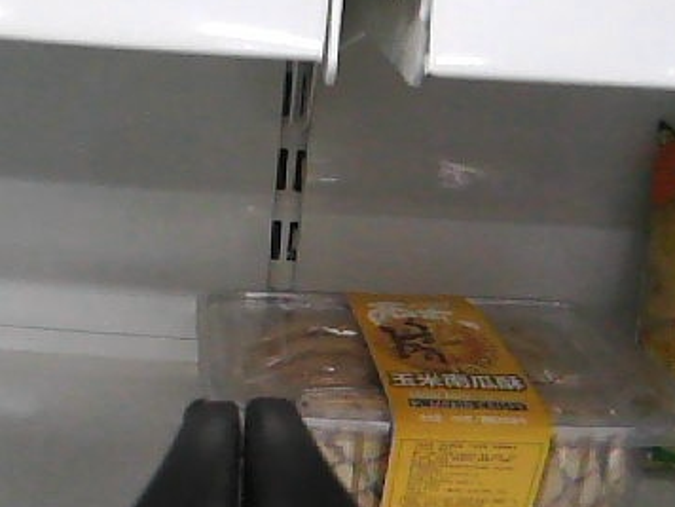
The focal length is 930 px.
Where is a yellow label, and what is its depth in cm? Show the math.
Pixel: (471, 420)
Edges: (394, 431), (546, 410)
Apparent span = √((546 - 394)² + (431 - 410)²) = 153 px
Real span ≈ 7.1 cm
Depth = focal length × real span / apparent span = 930 × 7.1 / 153 = 43.2 cm
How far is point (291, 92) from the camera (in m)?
0.585
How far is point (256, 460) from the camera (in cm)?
9.8
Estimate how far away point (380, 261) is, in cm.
61.5
